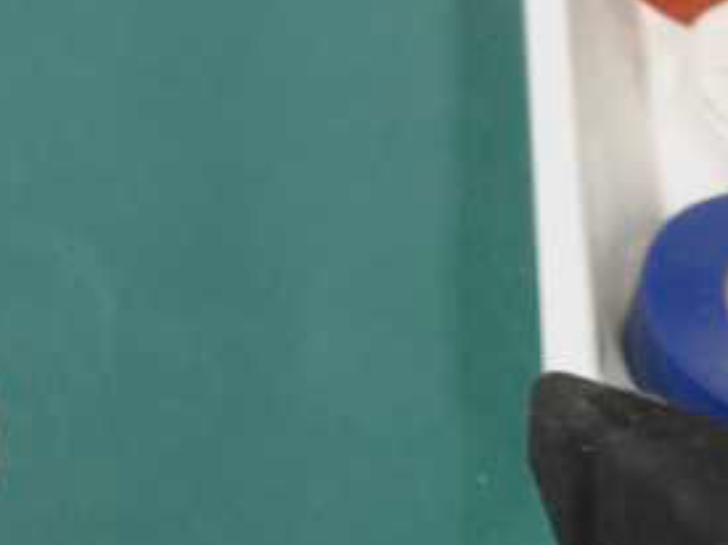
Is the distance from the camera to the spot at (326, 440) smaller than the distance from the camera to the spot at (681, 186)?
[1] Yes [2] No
1
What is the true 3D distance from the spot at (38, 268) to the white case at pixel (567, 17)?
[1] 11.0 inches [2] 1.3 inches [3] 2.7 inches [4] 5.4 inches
4
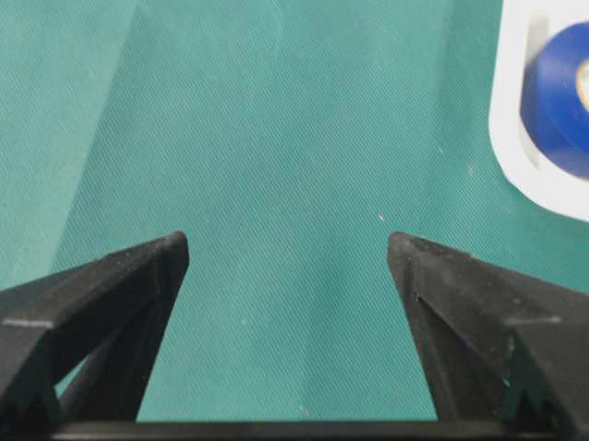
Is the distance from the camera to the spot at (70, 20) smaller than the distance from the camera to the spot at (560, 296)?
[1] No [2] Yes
1
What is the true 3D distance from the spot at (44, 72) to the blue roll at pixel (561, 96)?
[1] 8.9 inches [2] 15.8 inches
1
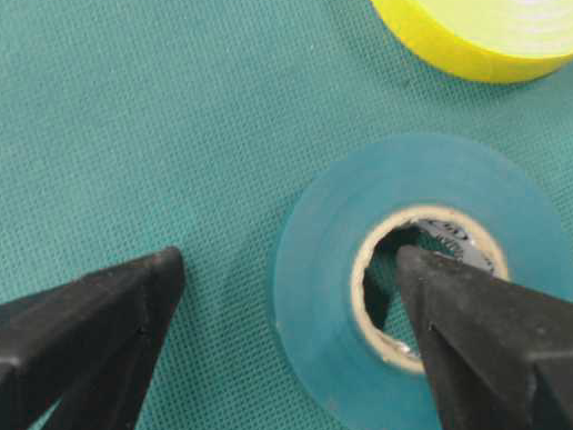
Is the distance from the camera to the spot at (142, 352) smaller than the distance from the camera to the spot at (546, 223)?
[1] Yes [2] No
1
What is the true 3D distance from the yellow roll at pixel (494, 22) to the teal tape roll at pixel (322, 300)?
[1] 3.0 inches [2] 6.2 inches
1
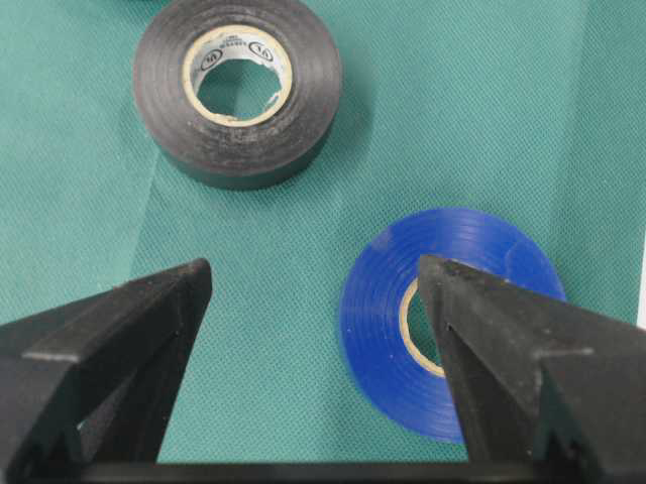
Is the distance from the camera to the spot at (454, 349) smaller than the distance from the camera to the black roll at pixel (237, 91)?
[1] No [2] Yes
2
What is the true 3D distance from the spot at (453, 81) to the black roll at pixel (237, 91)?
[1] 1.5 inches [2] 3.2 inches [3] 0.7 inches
2
